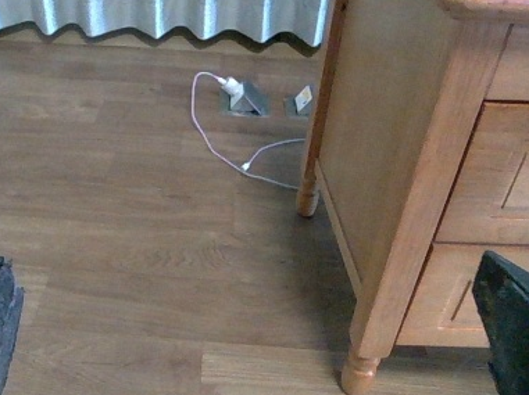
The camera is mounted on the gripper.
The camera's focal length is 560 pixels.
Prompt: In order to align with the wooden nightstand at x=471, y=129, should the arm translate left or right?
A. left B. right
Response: B

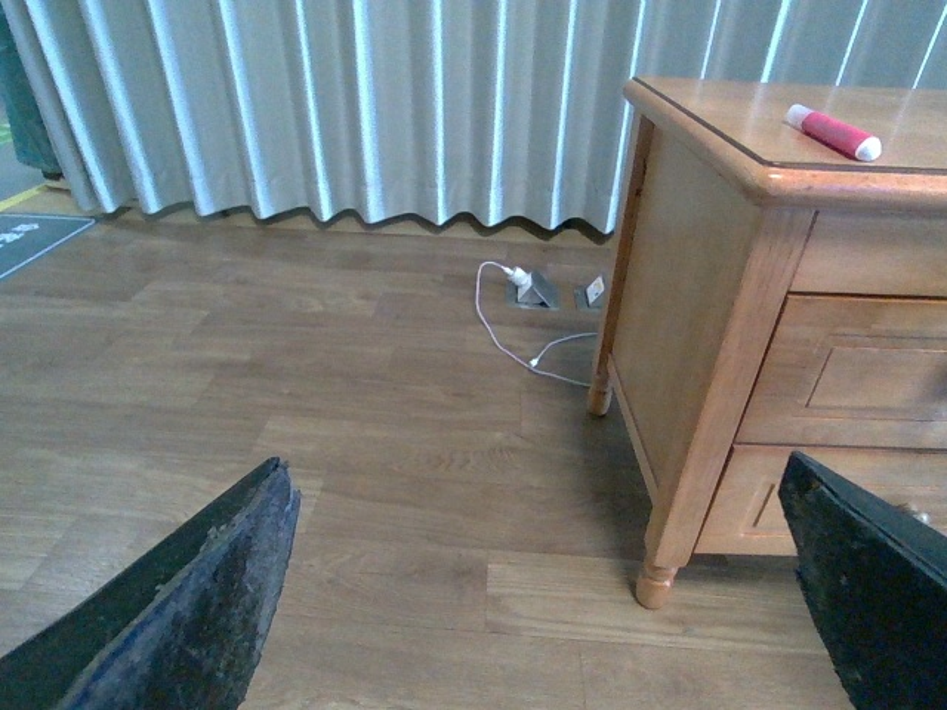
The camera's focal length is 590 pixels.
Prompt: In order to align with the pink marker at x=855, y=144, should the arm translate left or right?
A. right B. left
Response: A

